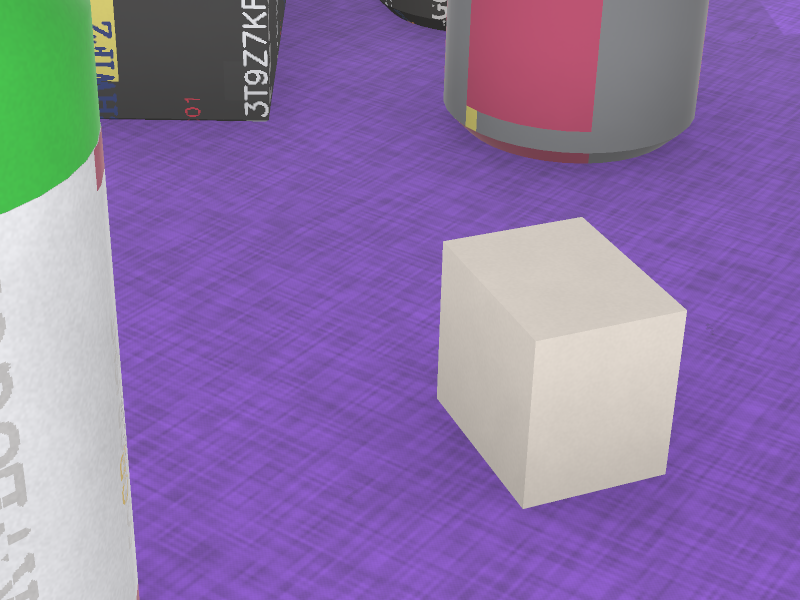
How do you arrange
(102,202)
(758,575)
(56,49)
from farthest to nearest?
(758,575), (102,202), (56,49)

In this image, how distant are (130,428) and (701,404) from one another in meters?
0.12

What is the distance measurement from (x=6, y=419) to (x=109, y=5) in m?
0.28

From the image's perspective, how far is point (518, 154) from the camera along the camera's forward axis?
0.45 meters

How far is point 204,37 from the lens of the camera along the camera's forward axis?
0.46m

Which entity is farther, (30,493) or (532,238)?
(532,238)

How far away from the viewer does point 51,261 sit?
19.6 centimetres

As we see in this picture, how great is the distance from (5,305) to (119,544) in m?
0.05

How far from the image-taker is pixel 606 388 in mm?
302

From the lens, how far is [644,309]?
300mm

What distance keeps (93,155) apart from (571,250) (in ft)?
0.46

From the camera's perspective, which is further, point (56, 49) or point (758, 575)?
point (758, 575)

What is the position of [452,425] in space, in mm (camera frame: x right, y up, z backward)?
(11, -27, -333)

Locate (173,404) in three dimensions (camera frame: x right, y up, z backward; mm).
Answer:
(-50, -23, -338)

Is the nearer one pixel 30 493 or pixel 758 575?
pixel 30 493

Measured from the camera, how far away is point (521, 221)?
1.372 feet

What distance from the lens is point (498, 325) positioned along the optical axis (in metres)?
0.30

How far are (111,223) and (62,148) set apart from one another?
0.22 m

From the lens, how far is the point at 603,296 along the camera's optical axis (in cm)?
30.4

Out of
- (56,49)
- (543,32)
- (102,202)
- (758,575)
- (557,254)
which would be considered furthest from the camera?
(543,32)

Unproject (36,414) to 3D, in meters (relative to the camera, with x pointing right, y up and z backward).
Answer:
(-0.048, -0.015, -0.202)

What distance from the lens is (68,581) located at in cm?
21.8

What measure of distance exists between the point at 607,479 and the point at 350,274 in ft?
0.34
